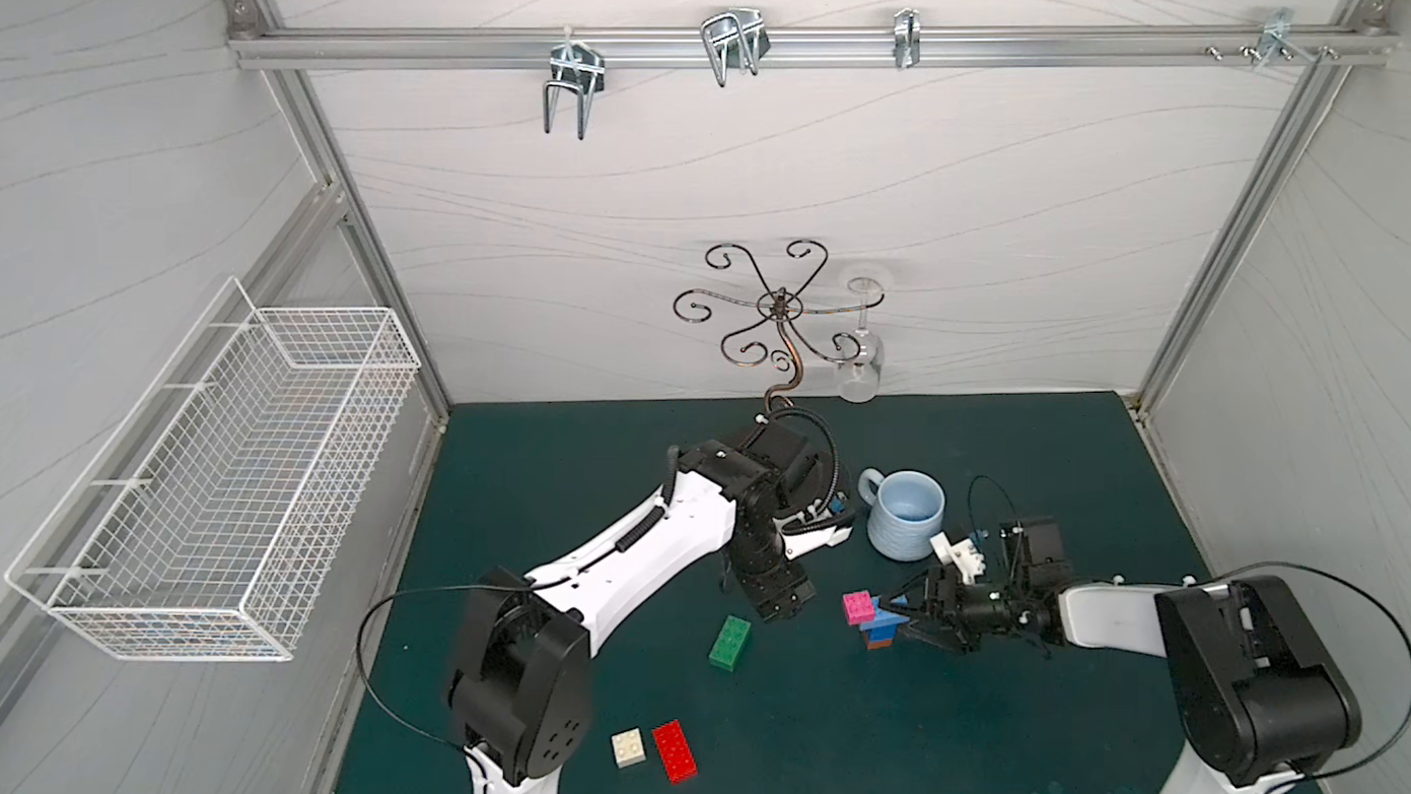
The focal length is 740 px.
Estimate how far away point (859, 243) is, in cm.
99.0
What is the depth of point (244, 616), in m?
0.55
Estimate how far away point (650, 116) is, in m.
0.88
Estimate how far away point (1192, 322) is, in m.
1.13
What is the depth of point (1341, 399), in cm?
86.6
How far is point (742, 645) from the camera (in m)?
0.95
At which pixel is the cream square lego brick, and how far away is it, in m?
(629, 748), 0.858 m
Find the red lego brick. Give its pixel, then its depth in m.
(679, 761), 0.849 m
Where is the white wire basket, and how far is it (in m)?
(213, 524), 0.694 m
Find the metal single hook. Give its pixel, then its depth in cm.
(907, 48), 79.5 cm
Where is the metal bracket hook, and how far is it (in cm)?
(1277, 38), 78.5 cm
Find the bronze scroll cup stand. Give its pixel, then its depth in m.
(782, 309), 0.904 m
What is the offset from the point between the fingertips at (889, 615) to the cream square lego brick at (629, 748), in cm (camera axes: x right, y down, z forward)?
-31.2, 14.0, -7.2
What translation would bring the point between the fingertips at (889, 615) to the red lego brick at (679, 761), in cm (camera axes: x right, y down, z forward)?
-25.3, 15.0, -8.2
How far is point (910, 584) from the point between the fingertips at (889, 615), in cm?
6.7
